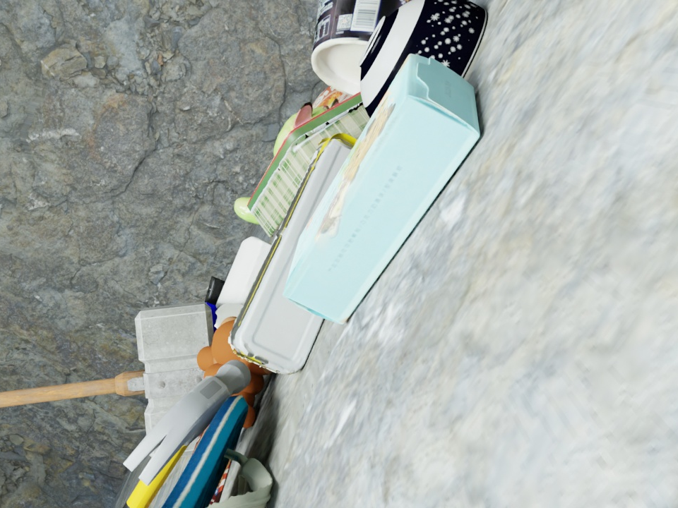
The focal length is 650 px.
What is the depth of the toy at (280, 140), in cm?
93.3
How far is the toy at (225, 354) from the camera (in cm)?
64.2
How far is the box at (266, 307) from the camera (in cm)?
54.4
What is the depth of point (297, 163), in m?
0.659
